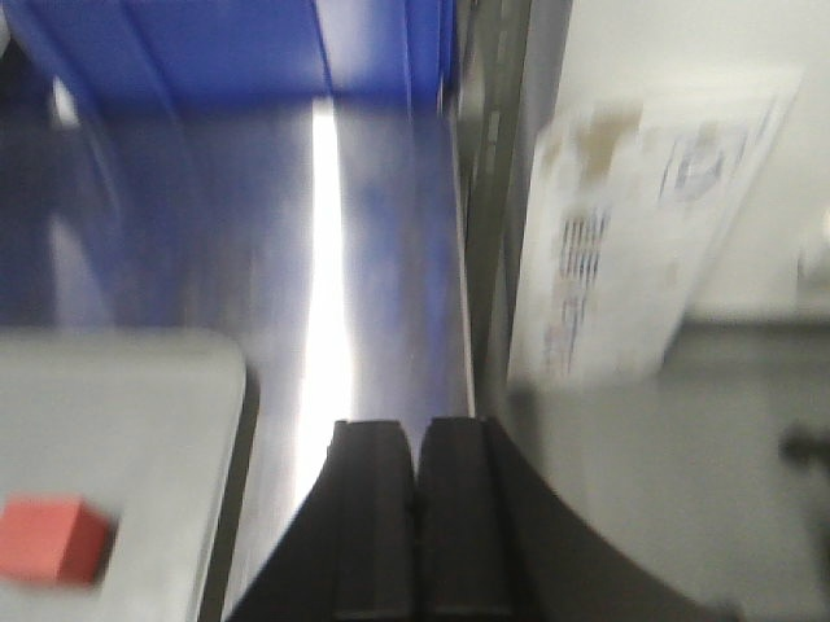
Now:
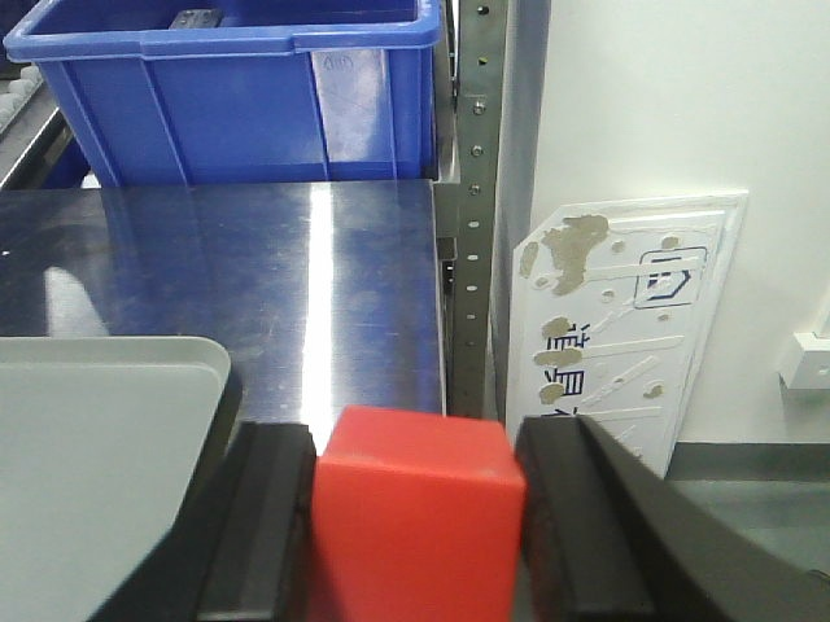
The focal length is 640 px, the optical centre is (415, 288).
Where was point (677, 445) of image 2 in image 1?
[686, 321]
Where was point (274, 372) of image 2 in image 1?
[289, 363]
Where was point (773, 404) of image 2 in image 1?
[788, 285]
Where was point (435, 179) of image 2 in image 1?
[455, 101]
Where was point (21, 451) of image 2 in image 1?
[43, 469]
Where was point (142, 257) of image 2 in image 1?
[137, 216]
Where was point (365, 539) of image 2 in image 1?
out of view
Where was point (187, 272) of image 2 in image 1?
[188, 237]
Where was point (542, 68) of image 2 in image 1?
out of view
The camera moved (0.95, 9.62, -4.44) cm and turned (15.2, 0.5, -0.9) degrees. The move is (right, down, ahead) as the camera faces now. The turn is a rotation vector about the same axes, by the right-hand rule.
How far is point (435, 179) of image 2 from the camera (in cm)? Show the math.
Match in image 1: (455, 101)
Lens distortion: small
With the camera's turn undone = (455, 101) rotated by (-15.2, -0.5, 0.9) degrees = (449, 276)
Parallax in y = 276 − 179 = 97 px
Pixels from centre = 276 − 288 = -12 px
Depth = (focal length × move down − pixels from centre × move ahead) / parallax = (640 × 9.62 − (-12) × (-4.44)) / 97 = (6156.8 − 53.28) / 97 = 6103.52 / 97 = 62.9 cm
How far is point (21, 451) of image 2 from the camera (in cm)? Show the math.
Match in image 1: (43, 469)
Lens distortion: small
With the camera's turn undone = (43, 469) rotated by (-15.2, -0.5, 0.9) degrees = (-15, 667)
Parallax in y = 667 − 451 = 216 px
Pixels from centre = 667 − 288 = 379 px
Depth = (focal length × move down − pixels from centre × move ahead) / parallax = (640 × 9.62 − 379 × (-4.44)) / 216 = (6156.8 − (-1682.76)) / 216 = 7839.56 / 216 = 36.3 cm
